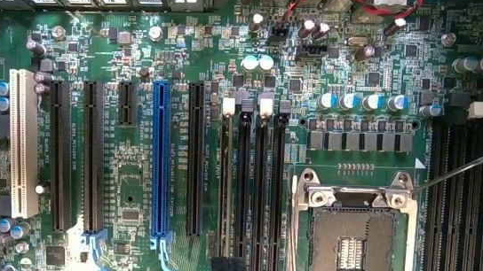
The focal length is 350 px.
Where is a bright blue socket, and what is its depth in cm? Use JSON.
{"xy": [163, 165], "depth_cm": 20.5}
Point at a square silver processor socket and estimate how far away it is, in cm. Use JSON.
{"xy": [352, 249], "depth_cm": 21.1}
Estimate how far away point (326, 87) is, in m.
0.205
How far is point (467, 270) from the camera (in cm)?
21.0
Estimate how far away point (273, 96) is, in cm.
20.2
